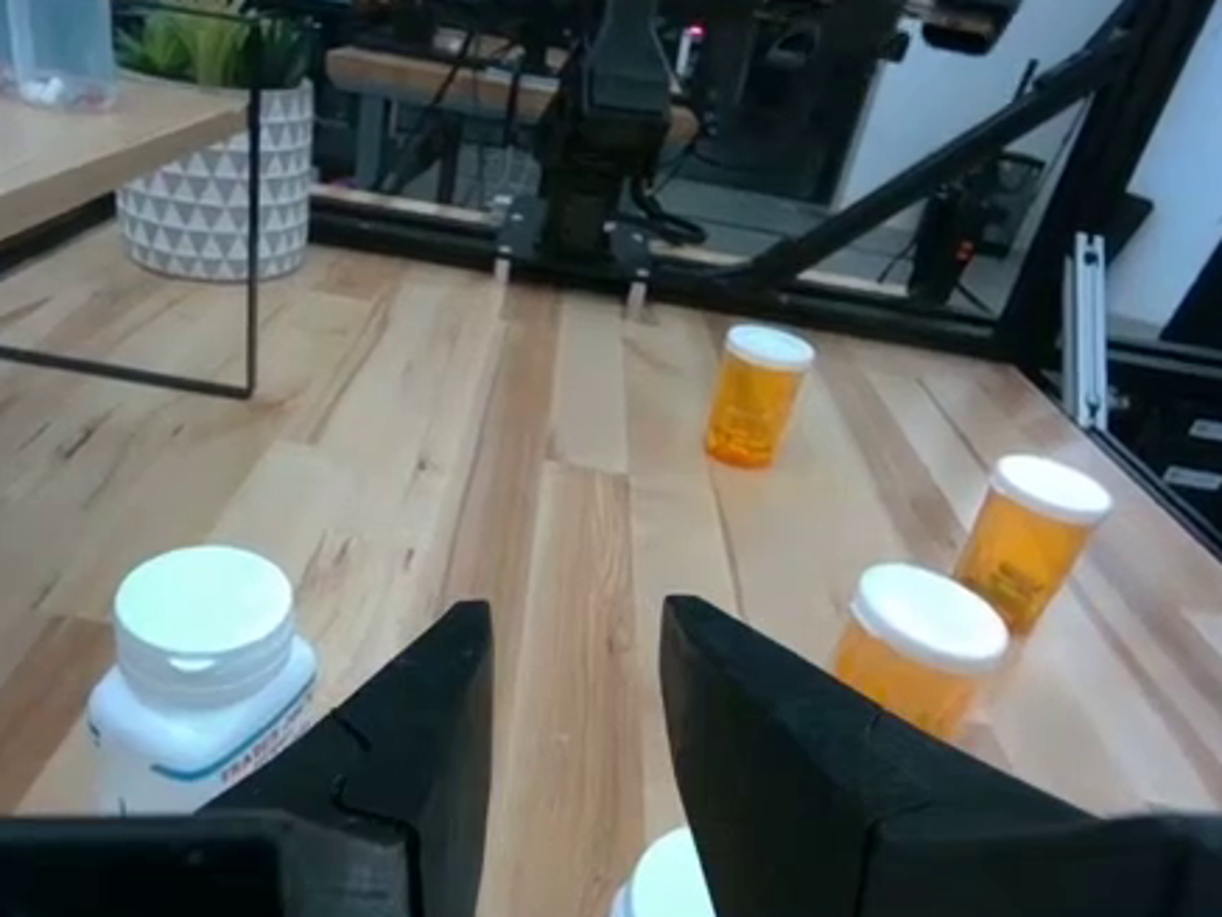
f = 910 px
If I tell someone to run a cable straight from the camera to one object, which needs more cable, the potted plant or the white cap at (926, 616)?

the potted plant

For someone standing behind the camera and facing the same way, is the white cap at (926, 616) to their left or right of the potted plant?

right

Hauling the white cap at (926, 616) over to the potted plant, which side of the white cap at (926, 616) is the trailing side, left or right?

right

Cropping slivers off the image's upper edge, which object is lost sooner, the potted plant or the white bottle at (199, 700)?

the potted plant

If a depth cutoff kept only the closer of the white cap at (926, 616) and the potted plant, would the white cap at (926, 616) be kept?

yes

If a spotlight crossed the photo starting at the left edge, would it light the white bottle at (199, 700) after or before lighting the centre?

before

